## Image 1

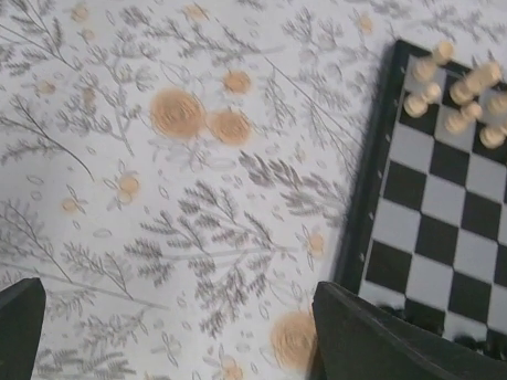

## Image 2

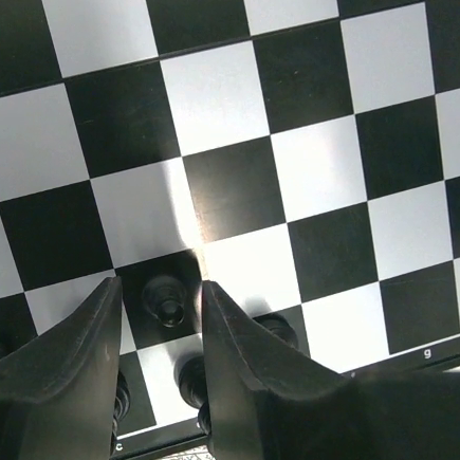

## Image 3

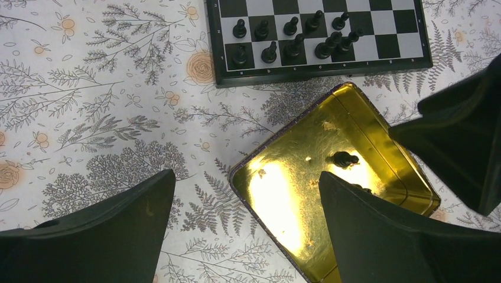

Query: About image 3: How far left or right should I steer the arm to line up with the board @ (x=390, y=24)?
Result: Right 17.9 cm.
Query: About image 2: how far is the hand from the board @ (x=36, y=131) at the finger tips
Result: About 6.5 cm.
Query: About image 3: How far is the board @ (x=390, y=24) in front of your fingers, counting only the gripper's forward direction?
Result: About 24.4 cm.
